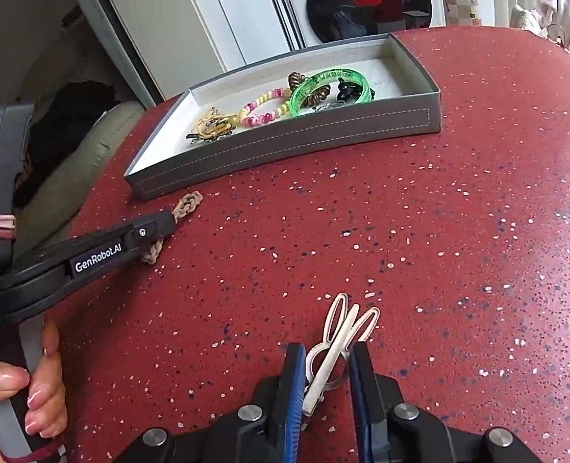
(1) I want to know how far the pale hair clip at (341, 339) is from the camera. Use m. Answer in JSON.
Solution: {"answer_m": 0.125}
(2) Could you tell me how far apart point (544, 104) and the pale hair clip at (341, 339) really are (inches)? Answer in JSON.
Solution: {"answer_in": 11.8}
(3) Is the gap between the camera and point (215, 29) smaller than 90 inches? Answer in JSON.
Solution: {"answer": true}
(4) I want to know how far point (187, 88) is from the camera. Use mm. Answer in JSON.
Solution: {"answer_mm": 1029}
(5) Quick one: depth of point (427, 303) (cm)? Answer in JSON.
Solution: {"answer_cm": 13.9}
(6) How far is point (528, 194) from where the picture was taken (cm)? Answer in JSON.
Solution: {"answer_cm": 15.7}
